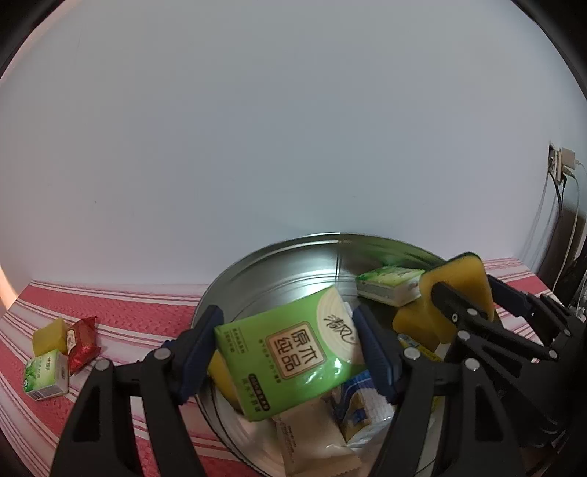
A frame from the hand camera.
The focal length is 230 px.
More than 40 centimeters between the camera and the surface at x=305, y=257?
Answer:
no
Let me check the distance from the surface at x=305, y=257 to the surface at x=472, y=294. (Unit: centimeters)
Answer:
approx 19.1 centimeters
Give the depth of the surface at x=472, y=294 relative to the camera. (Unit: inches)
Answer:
5.2 inches, roughly.
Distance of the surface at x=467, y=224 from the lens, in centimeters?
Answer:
Estimated at 29.7 centimeters.
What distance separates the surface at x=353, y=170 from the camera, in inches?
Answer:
About 9.6 inches.
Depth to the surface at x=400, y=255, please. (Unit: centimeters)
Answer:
It's roughly 26.1 centimeters from the lens.
